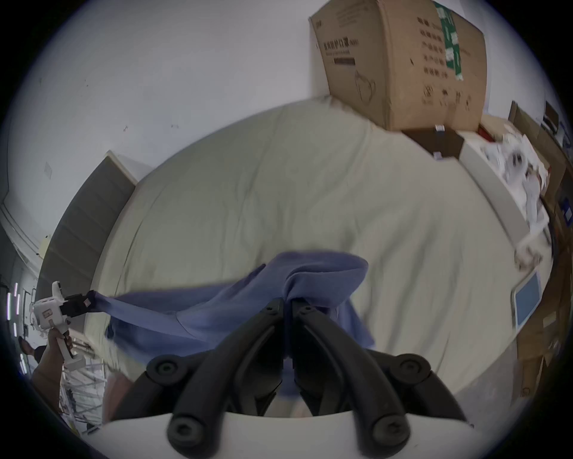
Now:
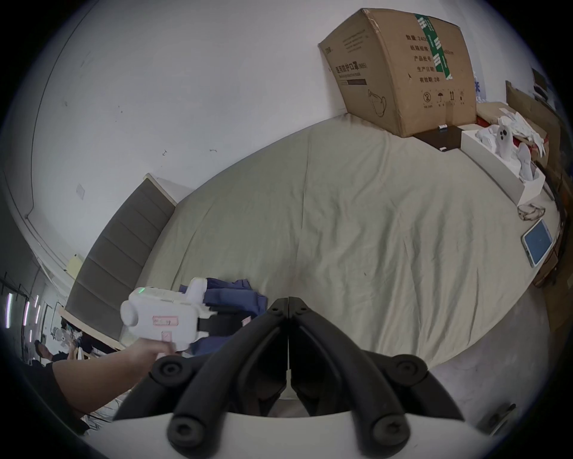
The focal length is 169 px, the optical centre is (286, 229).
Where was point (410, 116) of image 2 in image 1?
[402, 108]
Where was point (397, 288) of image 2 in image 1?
hidden
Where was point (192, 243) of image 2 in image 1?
[137, 236]
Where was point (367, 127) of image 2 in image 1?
[347, 113]
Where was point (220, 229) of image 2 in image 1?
[161, 223]
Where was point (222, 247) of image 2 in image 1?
[158, 248]
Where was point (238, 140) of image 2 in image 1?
[202, 115]
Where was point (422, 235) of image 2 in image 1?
[387, 279]
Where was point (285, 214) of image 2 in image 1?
[222, 217]
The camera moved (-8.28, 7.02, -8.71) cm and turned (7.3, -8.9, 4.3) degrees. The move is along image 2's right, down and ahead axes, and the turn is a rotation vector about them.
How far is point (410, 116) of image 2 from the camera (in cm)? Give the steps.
Match in image 1: (402, 108)
Lens distortion: too large to triangulate
Estimated depth ≈ 40.9 cm
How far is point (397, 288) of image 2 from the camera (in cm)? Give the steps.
Match in image 1: hidden, so can't triangulate
Estimated depth ≈ 22.5 cm
